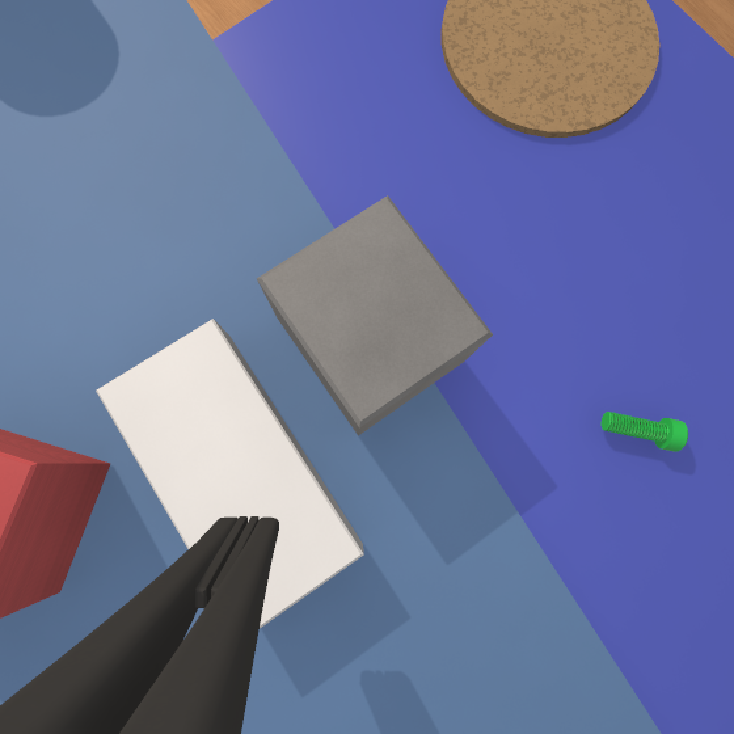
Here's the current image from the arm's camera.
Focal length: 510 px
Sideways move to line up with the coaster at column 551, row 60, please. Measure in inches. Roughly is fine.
About 5 inches right.
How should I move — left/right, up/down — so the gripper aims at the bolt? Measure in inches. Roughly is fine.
Just 6 inches right and 1 inch up.
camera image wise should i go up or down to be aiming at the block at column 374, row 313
Move up in the image.
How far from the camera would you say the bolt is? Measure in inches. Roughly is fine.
8 inches, roughly.
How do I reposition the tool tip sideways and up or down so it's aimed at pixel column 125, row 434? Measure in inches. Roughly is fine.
Roughly 2 inches left and 1 inch up.
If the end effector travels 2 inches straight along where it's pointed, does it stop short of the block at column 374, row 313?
no
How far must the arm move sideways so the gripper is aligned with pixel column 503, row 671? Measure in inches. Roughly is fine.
Roughly 3 inches right.
